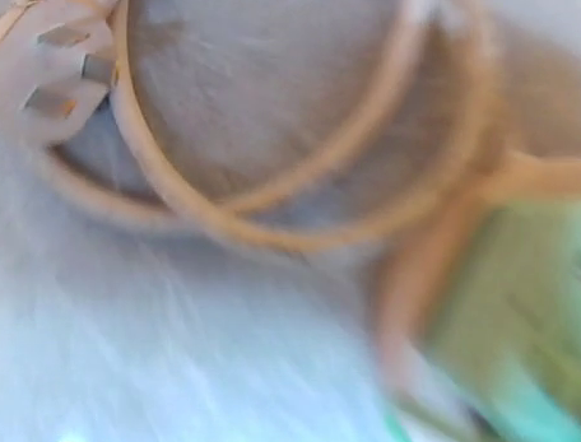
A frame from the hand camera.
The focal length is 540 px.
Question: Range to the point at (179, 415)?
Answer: It's about 14.3 cm away.

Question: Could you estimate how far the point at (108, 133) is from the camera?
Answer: Somewhere near 14.0 cm.

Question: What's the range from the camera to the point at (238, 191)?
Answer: Roughly 14.4 cm.

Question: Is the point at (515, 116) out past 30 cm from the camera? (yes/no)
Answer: No.

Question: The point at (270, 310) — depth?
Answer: 14.5 cm, roughly.

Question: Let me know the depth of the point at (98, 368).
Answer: Looks like 14.1 cm.

